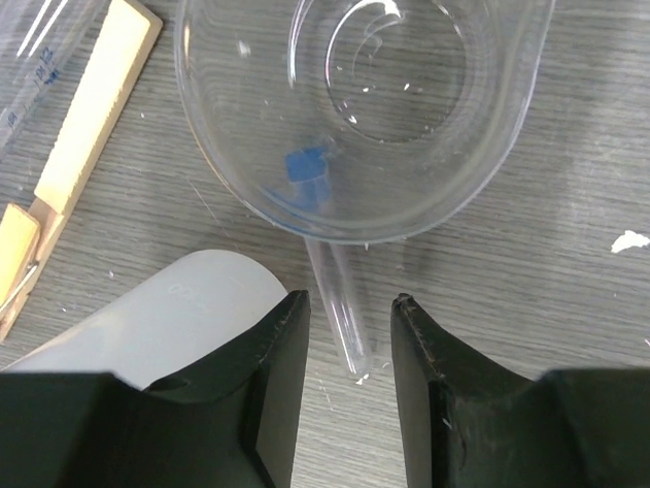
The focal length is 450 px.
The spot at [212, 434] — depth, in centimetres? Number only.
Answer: 5.2
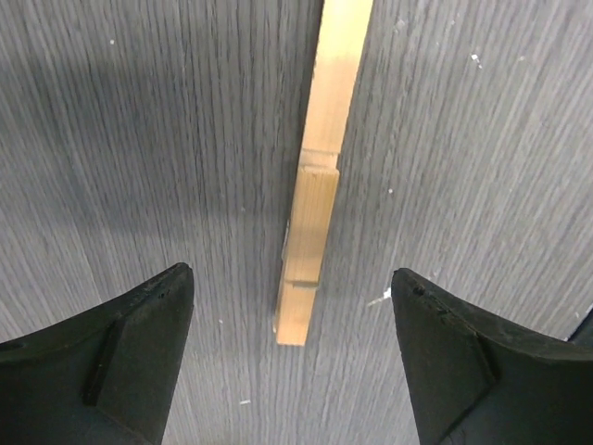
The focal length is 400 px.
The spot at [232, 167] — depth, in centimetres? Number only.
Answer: 14.1
